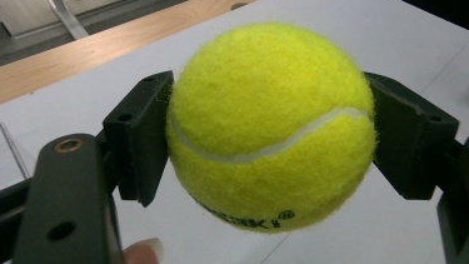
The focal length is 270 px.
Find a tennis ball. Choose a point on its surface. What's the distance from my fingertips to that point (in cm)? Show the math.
Where the fingertips would meet: at (259, 102), depth ≈ 10.8 cm
Tennis ball: at (270, 129), depth ≈ 5.6 cm
Forward = object depth − fingertip depth = 5.6 − 10.8 = -5.2 cm
Right of the fingertips ≈ 0.0 cm
Down from the fingertips ≈ 0.8 cm
Total distance = √(forward² + right² + down²) = √((-5.2)² + 0.0² + 0.8²) = 5.3 cm
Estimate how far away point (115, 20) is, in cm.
157.3
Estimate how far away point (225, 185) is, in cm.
6.1
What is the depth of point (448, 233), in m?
0.069
